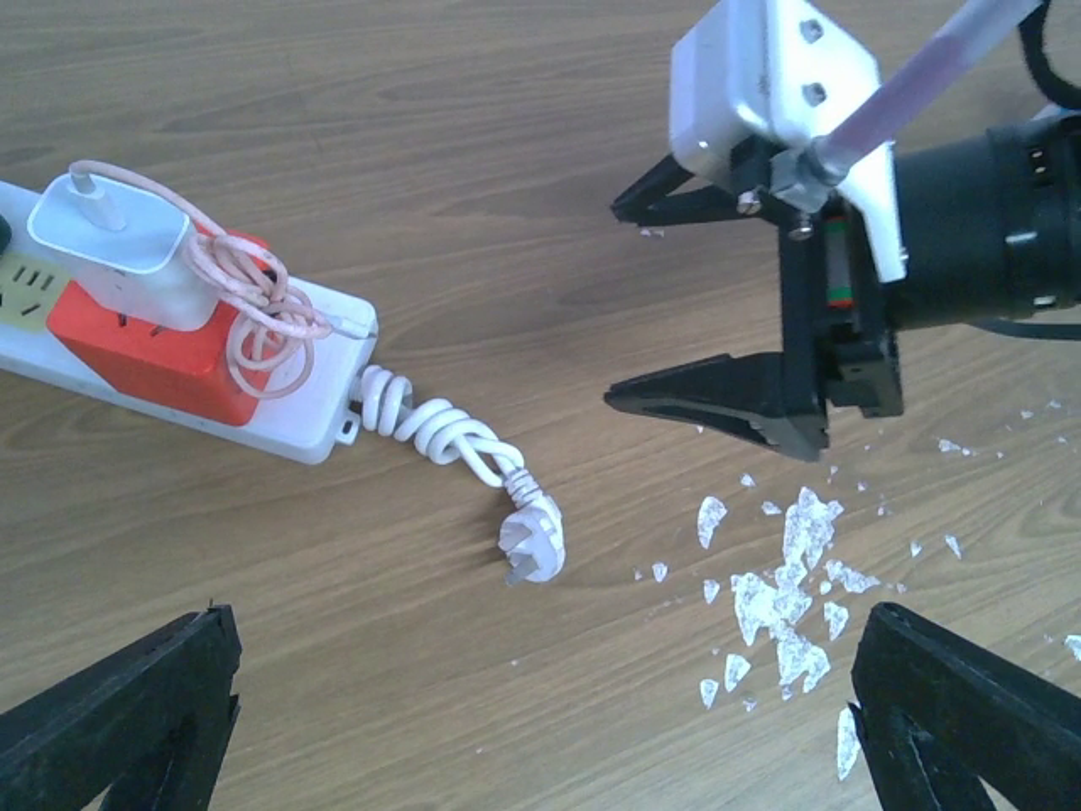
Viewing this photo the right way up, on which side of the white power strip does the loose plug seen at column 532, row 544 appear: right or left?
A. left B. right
B
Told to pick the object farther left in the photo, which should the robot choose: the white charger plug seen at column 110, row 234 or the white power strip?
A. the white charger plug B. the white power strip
A
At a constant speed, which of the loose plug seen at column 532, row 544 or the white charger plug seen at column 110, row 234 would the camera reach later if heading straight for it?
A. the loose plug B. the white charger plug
A
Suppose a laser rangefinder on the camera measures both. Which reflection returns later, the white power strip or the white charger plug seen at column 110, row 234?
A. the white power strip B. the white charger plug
A
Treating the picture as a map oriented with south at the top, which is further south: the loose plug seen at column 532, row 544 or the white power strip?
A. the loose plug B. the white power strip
B
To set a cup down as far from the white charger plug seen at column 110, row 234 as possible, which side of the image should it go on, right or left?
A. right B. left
A
